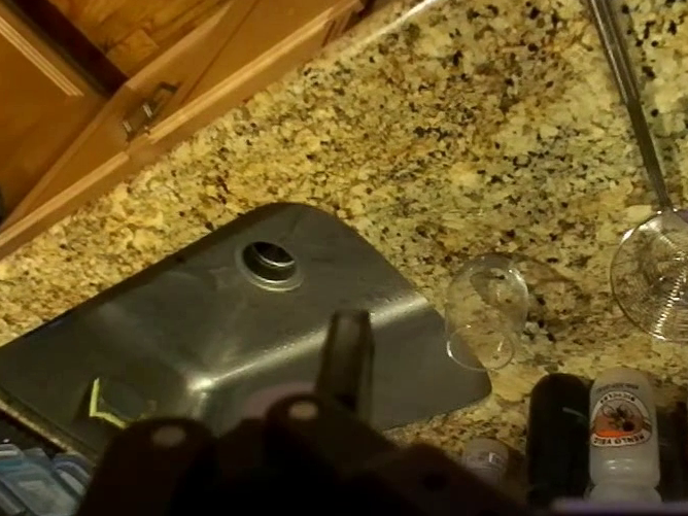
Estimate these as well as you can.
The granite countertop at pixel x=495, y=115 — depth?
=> 66.9 centimetres
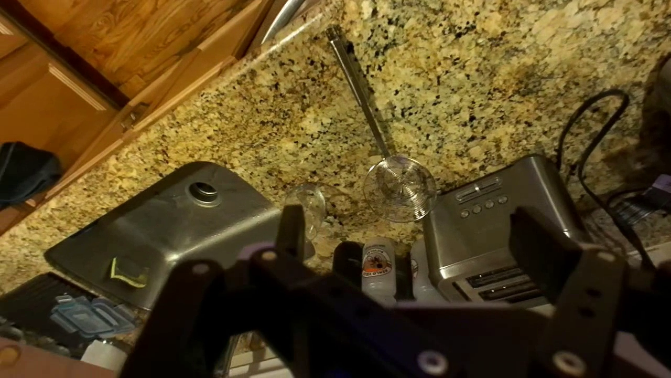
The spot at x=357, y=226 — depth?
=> 88.9 centimetres
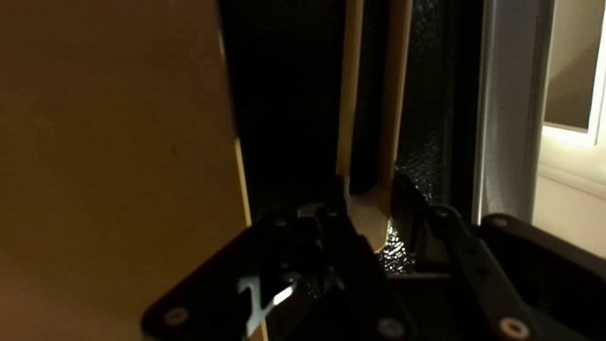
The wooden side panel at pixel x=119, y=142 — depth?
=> 14.4 centimetres
